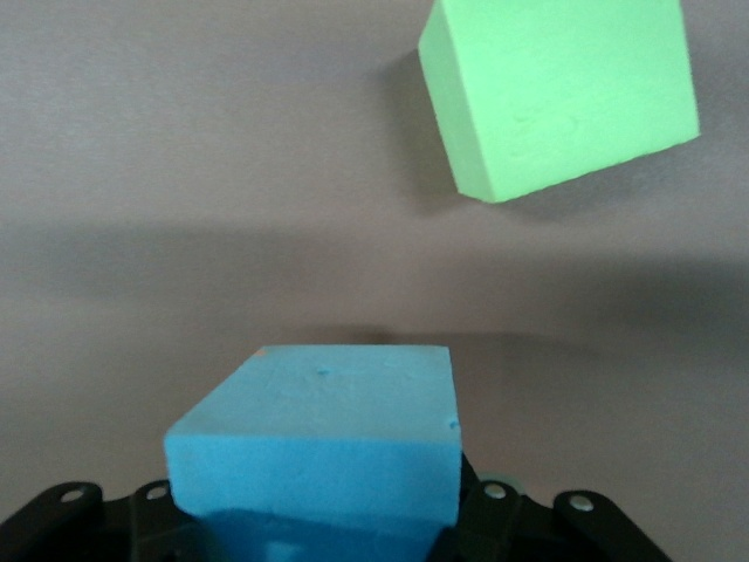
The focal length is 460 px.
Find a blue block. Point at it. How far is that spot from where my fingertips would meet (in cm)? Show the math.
Where the fingertips would meet: at (349, 457), depth ≈ 16.4 cm
Blue block: at (321, 456), depth ≈ 9.2 cm
Forward = object depth - fingertip depth = 9.2 - 16.4 = -7.2 cm
Right of the fingertips ≈ -0.1 cm
Down from the fingertips ≈ -2.8 cm
Straight-line distance = √(forward² + right² + down²) = √((-7.2)² + (-0.1)² + (-2.8)²) = 7.7 cm
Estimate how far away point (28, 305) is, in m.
0.198
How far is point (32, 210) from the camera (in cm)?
18.9
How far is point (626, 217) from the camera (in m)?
0.188
